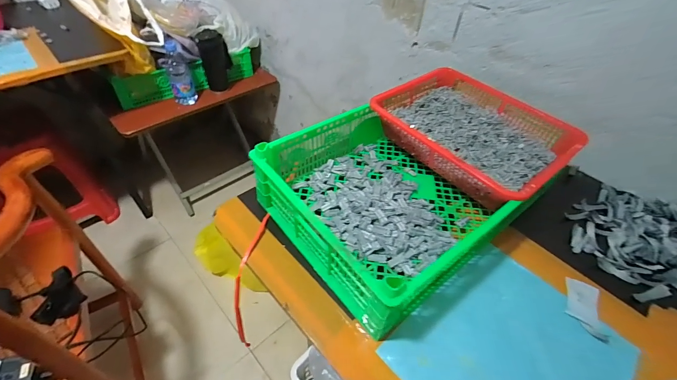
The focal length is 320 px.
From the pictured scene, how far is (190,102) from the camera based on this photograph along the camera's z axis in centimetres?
111.1

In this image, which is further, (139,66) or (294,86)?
(294,86)

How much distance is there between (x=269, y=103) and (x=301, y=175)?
1.063 metres

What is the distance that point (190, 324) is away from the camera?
43.80 inches

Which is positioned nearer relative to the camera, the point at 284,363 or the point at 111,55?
the point at 111,55

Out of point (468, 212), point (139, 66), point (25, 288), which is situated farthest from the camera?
point (139, 66)

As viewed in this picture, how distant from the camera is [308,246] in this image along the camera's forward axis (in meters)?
0.454

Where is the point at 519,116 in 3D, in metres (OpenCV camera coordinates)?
(0.331, -0.134, 0.586)

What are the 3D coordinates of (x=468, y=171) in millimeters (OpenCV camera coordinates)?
(191, -27, 472)

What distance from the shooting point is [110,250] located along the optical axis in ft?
4.364

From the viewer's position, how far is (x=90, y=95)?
1221 millimetres

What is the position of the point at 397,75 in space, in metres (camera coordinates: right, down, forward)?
(0.160, -0.310, 0.865)

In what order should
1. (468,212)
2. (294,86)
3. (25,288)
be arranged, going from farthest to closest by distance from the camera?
(294,86) → (25,288) → (468,212)

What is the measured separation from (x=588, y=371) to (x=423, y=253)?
0.731 feet

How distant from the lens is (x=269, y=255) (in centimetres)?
45.9

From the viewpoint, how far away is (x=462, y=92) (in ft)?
2.103

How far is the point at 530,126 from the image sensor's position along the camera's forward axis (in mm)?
579

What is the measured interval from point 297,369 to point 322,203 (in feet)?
1.761

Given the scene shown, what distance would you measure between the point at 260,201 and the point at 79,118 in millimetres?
1164

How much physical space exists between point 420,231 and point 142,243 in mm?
1285

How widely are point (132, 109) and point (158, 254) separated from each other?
57.8cm

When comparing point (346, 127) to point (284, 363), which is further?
point (284, 363)

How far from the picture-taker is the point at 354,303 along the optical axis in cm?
40.0
